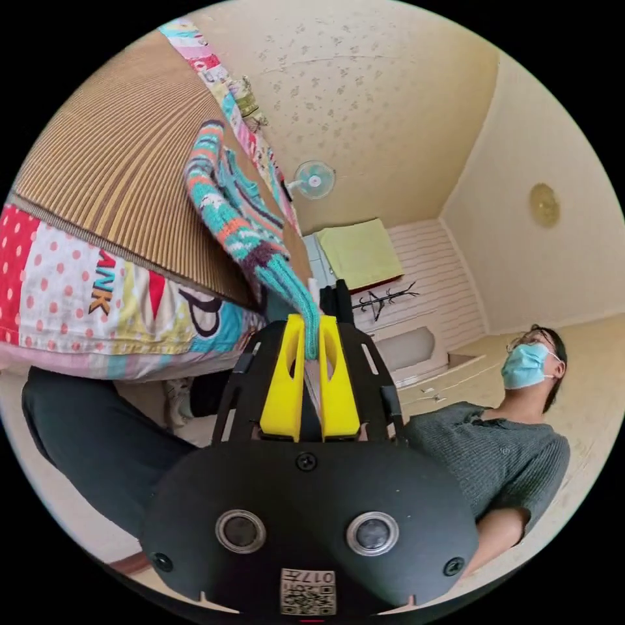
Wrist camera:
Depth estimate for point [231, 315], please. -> 32.5 cm
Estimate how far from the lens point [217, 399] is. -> 69.2 cm
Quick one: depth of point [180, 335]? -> 21.1 cm
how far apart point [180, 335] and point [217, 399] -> 62.6 cm
